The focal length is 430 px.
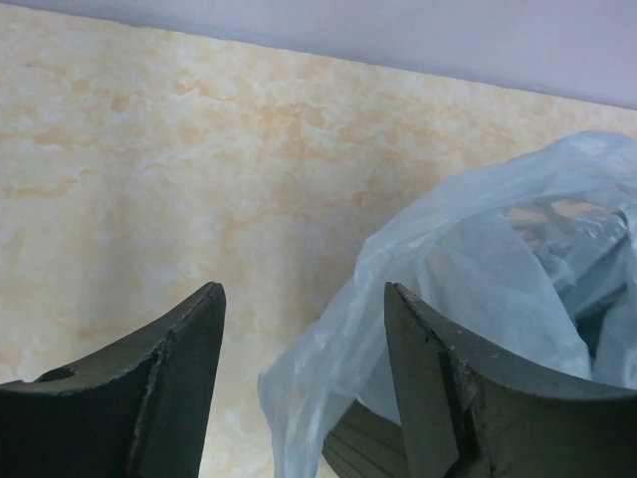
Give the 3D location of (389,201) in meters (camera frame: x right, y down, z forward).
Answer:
(0.081, -0.043, 0.496)

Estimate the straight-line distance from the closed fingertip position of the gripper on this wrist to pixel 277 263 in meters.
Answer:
0.29

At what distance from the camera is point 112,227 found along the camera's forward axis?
385mm

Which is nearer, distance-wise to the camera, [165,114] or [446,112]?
[165,114]

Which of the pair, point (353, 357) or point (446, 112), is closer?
point (353, 357)

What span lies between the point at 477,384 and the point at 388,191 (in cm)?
43.3

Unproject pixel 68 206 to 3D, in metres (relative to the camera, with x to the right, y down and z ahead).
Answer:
(-0.225, -0.029, 0.376)

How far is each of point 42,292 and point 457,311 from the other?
1.112ft

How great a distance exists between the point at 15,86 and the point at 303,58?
29.3cm

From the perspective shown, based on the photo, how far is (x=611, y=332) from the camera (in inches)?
8.33

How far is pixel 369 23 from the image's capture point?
1.547 feet

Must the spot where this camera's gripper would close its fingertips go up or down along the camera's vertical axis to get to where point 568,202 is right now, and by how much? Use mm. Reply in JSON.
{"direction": "up", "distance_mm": 37}

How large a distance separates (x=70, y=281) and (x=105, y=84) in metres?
0.19

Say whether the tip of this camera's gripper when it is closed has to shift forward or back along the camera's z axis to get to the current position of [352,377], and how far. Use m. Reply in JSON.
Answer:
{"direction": "forward", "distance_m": 0.048}

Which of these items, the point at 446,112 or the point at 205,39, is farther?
the point at 446,112

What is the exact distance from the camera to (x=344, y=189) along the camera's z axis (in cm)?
47.8

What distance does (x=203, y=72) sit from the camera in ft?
1.48

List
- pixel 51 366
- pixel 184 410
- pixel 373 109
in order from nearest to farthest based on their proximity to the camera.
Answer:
pixel 184 410 → pixel 51 366 → pixel 373 109

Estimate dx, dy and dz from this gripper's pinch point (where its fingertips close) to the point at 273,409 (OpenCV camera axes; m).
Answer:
(-0.016, 0.060, 0.050)

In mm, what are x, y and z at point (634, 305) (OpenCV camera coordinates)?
(150, 31, 207)

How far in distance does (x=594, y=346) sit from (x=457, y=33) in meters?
0.41

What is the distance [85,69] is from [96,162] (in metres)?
0.10

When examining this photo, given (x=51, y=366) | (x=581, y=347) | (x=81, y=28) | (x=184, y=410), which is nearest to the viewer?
(x=184, y=410)

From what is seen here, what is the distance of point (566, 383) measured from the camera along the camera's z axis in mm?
75

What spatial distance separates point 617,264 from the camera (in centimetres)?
20.8

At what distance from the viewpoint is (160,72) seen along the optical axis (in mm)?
434

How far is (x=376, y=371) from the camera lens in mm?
202
